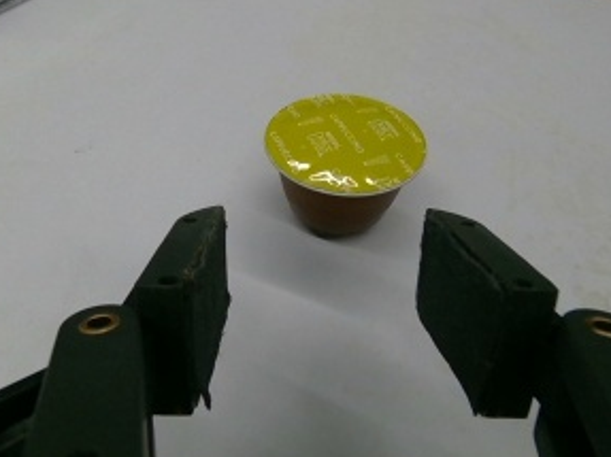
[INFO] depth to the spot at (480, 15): 303 millimetres
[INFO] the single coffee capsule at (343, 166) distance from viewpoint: 143 millimetres
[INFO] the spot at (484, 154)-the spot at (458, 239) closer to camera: the spot at (458, 239)
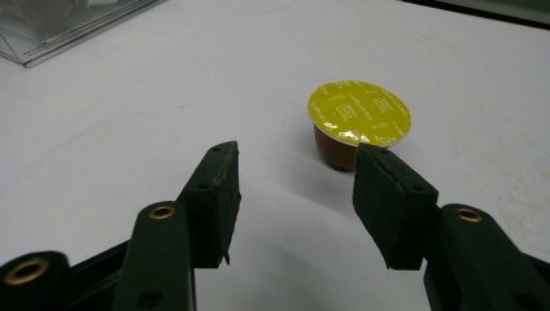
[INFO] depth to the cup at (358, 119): 140 millimetres
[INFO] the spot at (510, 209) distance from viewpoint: 155 millimetres
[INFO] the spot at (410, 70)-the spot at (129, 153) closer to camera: the spot at (129, 153)
